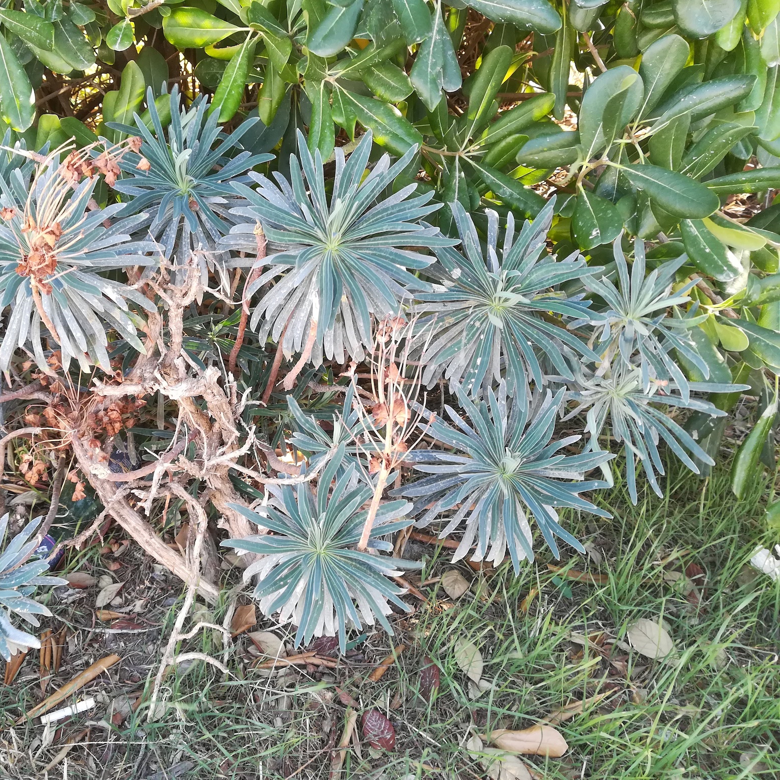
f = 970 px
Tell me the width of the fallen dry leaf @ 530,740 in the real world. 2.4cm
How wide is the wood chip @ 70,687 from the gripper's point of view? 1.1cm
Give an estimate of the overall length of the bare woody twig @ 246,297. 10.5cm
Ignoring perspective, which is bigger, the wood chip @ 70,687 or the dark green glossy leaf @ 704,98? The wood chip
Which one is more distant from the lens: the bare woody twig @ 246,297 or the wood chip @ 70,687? The wood chip
